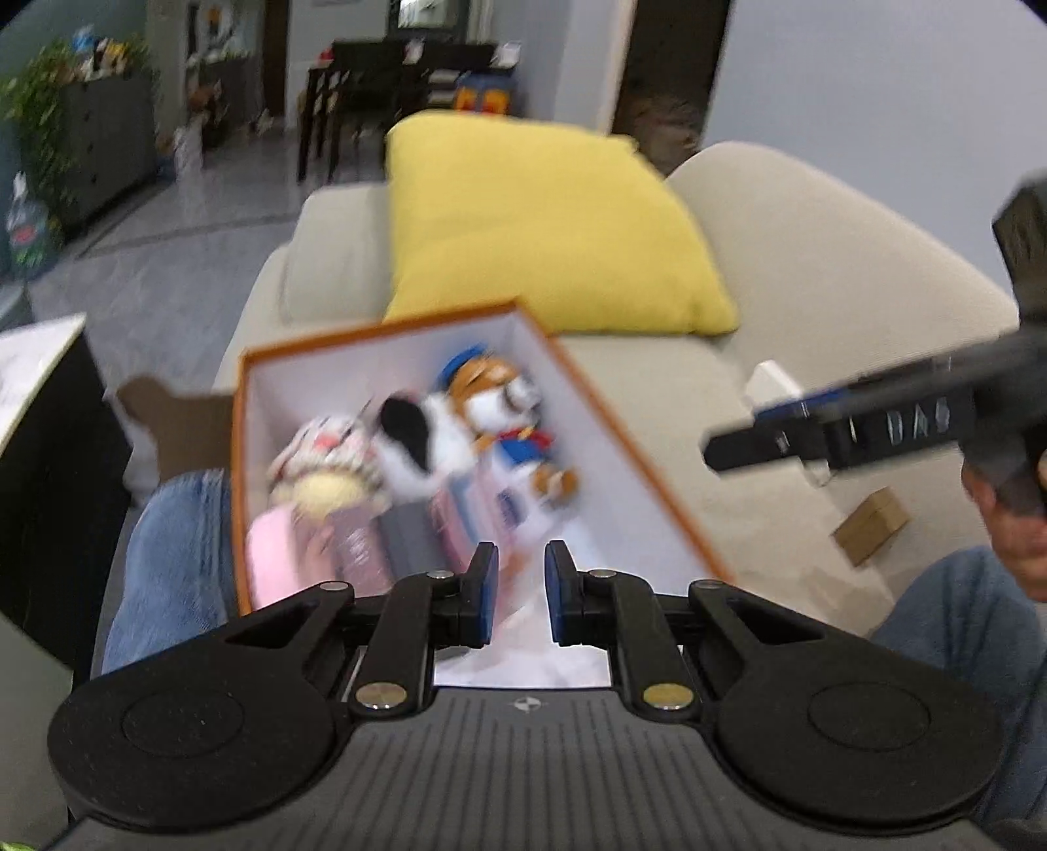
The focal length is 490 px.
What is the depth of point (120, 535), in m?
0.661
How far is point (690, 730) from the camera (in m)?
0.052
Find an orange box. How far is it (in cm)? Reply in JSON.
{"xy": [589, 448], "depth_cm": 31.0}
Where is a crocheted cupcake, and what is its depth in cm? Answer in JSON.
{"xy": [328, 472], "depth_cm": 26.8}
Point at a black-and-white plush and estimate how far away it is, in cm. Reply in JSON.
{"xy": [419, 446], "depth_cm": 28.8}
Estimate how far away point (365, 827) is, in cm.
3.6
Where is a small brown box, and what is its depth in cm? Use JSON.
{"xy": [871, 524], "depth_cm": 35.3}
